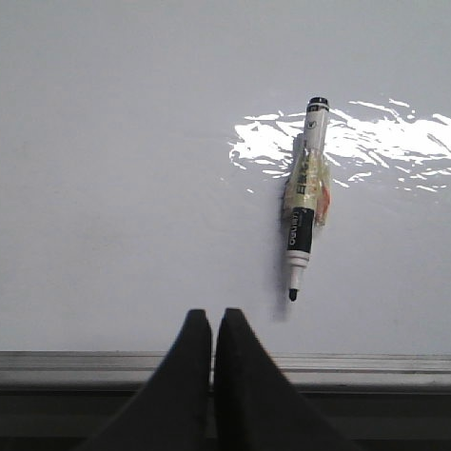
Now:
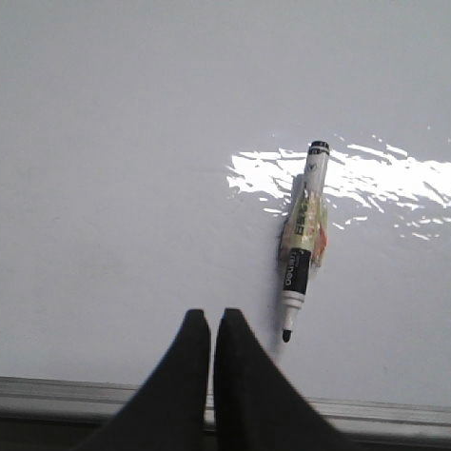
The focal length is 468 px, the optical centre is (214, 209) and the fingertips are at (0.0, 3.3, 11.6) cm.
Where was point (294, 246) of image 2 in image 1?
[296, 206]
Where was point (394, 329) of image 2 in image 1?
[402, 282]
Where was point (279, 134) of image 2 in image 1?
[277, 96]
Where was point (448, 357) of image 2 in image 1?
out of view
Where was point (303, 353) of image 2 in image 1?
[310, 310]
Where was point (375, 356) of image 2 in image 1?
[384, 309]
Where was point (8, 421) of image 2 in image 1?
[22, 393]
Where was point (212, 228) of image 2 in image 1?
[213, 194]
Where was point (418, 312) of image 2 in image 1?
[426, 264]
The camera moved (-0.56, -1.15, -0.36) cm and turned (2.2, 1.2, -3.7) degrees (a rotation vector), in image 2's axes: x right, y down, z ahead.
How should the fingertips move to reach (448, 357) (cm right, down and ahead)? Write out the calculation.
Same point in image 1: out of view, so can't triangulate
Depth by eye ≈ 30.2 cm
Right of the camera ≈ 14.9 cm
Down from the camera ≈ 9.4 cm
Offset = (right, down, depth) - fingertips = (14.9, 9.4, 30.2) - (0.0, 3.3, 11.6) = (14.9, 6.1, 18.6) cm
Between the fingers? no
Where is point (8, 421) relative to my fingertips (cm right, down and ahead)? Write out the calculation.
Same point in image 1: (22, 393)
Lens distortion: small, but the parallax is too slight for a reliable depth
Depth by eye ≈ 27.0 cm
Right of the camera ≈ -11.8 cm
Down from the camera ≈ 12.1 cm
Offset = (right, down, depth) - fingertips = (-11.8, 12.1, 27.0) - (0.0, 3.3, 11.6) = (-11.8, 8.8, 15.4) cm
Between the fingers? no
